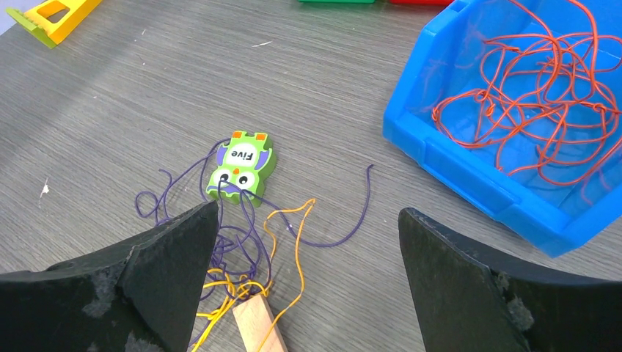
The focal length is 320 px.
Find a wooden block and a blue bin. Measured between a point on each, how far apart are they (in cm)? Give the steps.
Wooden block: at (253, 315), depth ≈ 23.4 cm
Blue bin: at (545, 210), depth ≈ 19.6 cm
Offset across the image ≈ 20.6 cm
Depth offset = 23.4 - 19.6 = 3.8 cm
Total distance = √(offset across the image² + depth offset²) = √(20.6² + 3.8²) = 20.9 cm
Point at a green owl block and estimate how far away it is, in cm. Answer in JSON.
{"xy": [245, 157], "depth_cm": 29.6}
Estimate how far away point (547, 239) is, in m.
0.200
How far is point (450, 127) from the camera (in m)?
0.292
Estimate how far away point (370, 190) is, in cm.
28.1
